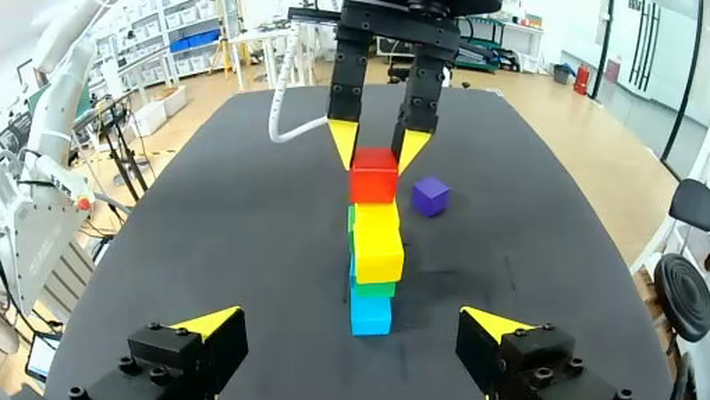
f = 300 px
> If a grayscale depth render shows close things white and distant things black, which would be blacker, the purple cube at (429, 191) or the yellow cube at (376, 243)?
The purple cube
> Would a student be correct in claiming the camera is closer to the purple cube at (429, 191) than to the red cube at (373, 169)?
No
